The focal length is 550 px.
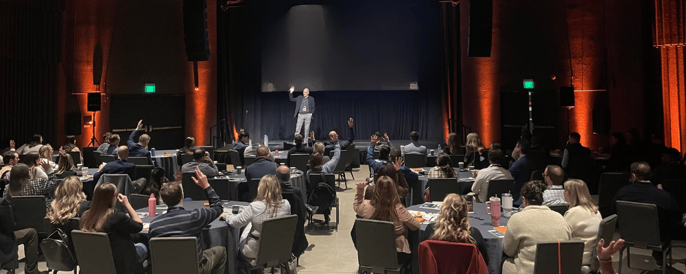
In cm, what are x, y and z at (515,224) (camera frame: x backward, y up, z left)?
(-384, -62, -121)

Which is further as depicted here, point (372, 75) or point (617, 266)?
point (372, 75)

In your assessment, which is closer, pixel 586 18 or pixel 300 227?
pixel 300 227

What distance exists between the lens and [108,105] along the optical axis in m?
14.4

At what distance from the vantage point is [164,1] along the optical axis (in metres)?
15.2

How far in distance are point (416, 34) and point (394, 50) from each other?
0.84 meters

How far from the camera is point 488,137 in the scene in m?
14.6

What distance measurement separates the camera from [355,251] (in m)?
6.71

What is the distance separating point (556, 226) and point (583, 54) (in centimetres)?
1050

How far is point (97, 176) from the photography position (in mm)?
7676

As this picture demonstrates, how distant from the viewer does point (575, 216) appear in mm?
4230

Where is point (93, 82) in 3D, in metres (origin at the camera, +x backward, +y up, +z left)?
(-14.14, 1.41, 6.46)

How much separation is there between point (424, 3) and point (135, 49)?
8.56 meters

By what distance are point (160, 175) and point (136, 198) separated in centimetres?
41

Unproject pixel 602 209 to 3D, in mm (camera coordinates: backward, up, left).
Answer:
(-7547, -1001, -3591)

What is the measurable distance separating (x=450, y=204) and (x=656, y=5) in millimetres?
9628

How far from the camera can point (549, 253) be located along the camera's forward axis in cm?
374

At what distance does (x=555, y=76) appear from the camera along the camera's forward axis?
13.5m

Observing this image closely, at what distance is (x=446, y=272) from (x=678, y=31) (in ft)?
30.2

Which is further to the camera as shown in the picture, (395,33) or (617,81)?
(395,33)

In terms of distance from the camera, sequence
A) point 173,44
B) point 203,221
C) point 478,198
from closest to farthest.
1. point 203,221
2. point 478,198
3. point 173,44

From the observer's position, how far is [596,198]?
992 centimetres

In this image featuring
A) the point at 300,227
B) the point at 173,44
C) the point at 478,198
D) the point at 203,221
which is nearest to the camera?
the point at 203,221
